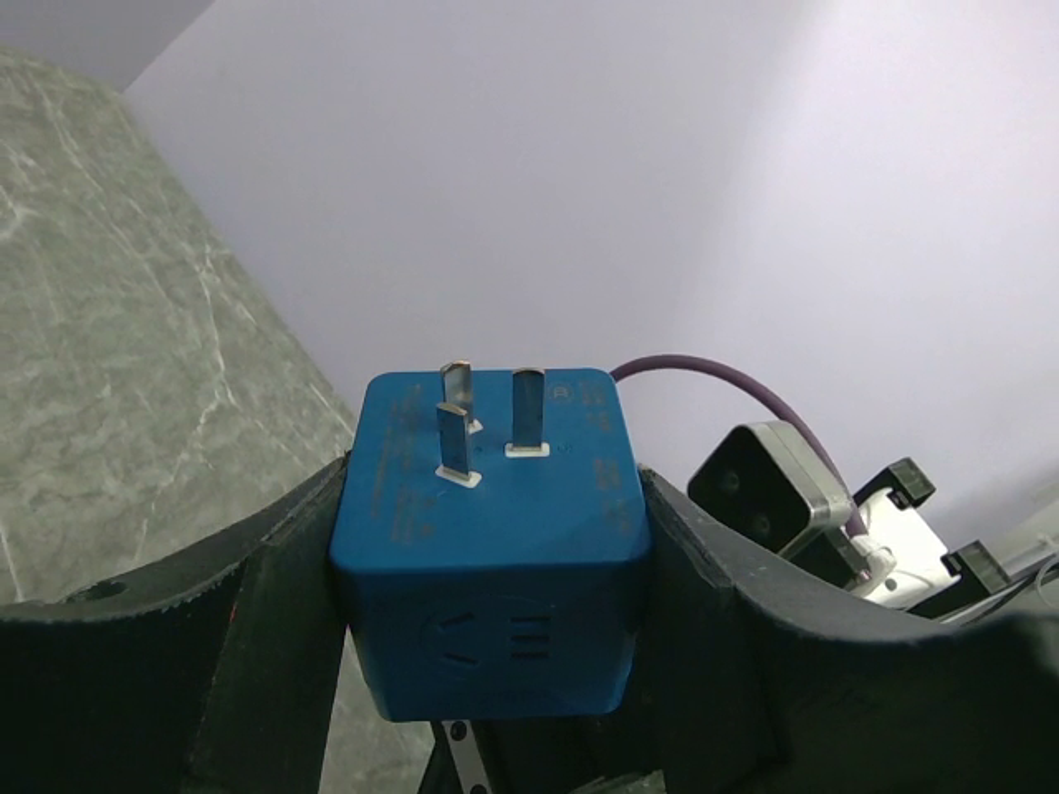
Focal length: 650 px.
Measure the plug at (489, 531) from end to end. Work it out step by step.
Physical span: about 7.8 cm
Edges: (485, 370), (494, 717)
Apparent span = sqrt((494 - 485)^2 + (717 - 370)^2) = 347 px
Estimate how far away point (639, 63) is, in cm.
66.3
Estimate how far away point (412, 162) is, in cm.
70.1
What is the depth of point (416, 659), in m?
0.128
